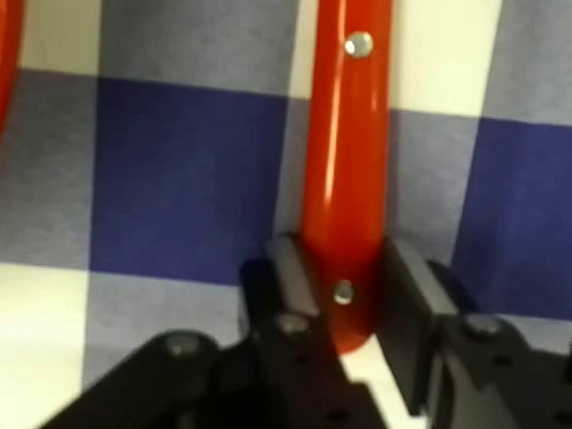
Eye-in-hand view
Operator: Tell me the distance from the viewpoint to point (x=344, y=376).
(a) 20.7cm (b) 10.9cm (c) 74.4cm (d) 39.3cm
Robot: (b)
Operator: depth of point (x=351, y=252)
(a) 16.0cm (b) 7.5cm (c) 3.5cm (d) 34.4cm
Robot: (a)
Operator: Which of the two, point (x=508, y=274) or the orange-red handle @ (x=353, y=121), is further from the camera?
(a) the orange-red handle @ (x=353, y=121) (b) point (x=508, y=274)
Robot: (b)
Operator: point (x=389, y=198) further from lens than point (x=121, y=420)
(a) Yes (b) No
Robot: (a)
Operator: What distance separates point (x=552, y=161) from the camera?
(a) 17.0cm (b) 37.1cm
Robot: (a)
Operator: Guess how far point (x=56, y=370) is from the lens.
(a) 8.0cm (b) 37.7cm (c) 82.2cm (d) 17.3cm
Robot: (d)
